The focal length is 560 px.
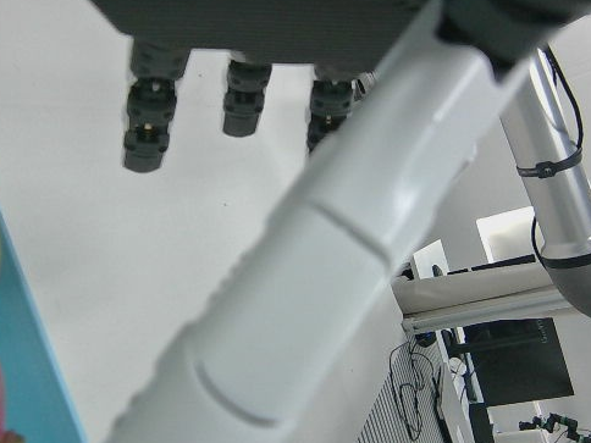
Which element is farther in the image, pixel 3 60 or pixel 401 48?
pixel 3 60

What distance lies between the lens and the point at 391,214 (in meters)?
0.068

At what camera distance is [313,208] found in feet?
0.228

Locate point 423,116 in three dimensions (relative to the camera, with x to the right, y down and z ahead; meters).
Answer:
(0.016, -0.013, 0.071)

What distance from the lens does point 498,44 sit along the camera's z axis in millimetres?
72

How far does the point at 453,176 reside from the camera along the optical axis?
73mm

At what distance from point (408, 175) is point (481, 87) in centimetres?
1.6

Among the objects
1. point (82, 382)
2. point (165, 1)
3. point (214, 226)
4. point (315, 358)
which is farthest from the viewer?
point (214, 226)

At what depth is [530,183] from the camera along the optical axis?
2.366 feet

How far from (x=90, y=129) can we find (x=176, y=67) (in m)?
0.380

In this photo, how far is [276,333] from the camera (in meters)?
0.065

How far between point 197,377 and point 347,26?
62mm

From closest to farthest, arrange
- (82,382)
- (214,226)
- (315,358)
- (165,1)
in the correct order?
(315,358) < (165,1) < (82,382) < (214,226)

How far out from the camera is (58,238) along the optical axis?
45.4cm

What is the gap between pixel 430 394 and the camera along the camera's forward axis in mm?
1383

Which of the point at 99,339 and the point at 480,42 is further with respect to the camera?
the point at 99,339

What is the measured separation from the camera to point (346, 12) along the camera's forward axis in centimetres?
9.0

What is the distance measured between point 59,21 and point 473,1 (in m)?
0.533

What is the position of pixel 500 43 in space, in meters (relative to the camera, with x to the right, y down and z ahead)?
(0.026, -0.023, 0.072)

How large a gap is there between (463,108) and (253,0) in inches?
1.50

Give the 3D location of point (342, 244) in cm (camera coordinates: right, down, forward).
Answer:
(0.6, 0.3, 6.8)
